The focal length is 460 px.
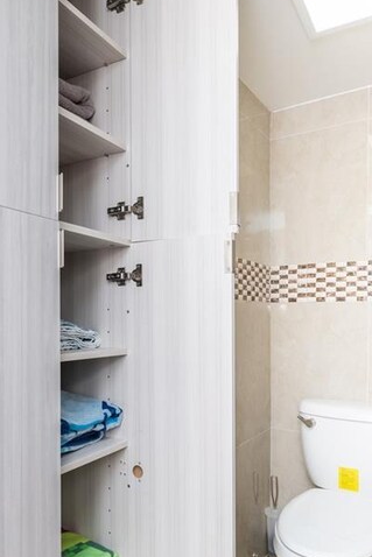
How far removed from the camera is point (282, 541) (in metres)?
1.36

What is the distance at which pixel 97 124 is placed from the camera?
4.75 feet

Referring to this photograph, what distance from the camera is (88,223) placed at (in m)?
1.44

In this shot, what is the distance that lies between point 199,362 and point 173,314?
0.15 metres

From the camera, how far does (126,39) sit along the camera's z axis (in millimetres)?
1402

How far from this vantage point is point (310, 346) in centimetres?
207

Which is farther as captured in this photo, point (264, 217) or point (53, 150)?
point (264, 217)

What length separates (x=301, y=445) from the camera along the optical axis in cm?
195

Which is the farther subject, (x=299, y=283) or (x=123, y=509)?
(x=299, y=283)

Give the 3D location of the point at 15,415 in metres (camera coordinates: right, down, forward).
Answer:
(-0.34, 0.28, 0.90)

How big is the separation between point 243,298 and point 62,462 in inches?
41.4

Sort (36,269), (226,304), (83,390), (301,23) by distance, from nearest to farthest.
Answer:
1. (36,269)
2. (226,304)
3. (83,390)
4. (301,23)

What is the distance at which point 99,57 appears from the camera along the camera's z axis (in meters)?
1.41

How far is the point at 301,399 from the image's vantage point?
2.05m

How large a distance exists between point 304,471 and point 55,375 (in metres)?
1.46

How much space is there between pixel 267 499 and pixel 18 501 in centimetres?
149

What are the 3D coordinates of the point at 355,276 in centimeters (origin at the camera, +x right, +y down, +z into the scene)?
(74, 0, 199)

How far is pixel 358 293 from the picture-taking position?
1.98 m

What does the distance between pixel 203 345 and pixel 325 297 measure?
1.05 metres

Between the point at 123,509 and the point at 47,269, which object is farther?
the point at 123,509

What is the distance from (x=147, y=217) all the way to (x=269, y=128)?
121cm

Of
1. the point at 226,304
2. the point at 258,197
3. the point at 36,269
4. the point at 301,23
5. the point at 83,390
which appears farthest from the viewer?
the point at 258,197

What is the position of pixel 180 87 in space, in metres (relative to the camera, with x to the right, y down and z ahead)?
(-0.02, -0.51, 1.29)
